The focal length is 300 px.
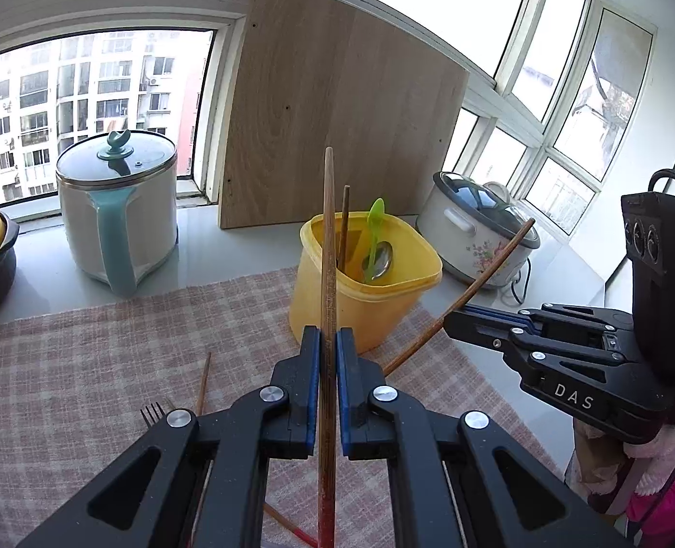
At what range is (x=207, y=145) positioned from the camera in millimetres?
442

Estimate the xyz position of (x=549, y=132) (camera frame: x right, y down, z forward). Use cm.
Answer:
(117.2, -74.9, 117.5)

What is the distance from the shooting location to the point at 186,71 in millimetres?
359

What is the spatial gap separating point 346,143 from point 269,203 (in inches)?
6.96

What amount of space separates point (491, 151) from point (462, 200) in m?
0.882

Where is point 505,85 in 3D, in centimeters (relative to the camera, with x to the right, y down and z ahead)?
(59.2, -63.9, 74.8)

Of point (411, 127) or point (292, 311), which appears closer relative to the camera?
point (292, 311)

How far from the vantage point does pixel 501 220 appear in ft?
1.693

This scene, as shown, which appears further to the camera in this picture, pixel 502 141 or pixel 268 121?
pixel 502 141

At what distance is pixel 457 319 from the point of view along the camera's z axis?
0.554 feet

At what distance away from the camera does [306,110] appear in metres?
0.420

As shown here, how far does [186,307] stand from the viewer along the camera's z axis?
0.325m

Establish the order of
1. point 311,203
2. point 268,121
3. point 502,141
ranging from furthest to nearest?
point 502,141 → point 311,203 → point 268,121

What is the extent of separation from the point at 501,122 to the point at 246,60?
98.8 centimetres

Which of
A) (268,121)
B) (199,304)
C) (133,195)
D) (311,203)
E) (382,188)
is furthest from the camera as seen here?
(382,188)

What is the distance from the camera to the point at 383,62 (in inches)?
17.03

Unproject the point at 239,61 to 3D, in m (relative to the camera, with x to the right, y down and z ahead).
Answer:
(-0.132, -0.290, 0.314)

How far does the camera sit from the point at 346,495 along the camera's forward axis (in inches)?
8.90

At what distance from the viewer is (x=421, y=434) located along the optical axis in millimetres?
64

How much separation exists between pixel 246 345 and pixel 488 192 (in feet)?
1.755

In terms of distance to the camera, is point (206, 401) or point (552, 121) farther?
point (552, 121)

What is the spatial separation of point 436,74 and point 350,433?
0.682 m

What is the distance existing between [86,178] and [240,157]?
9.42 inches
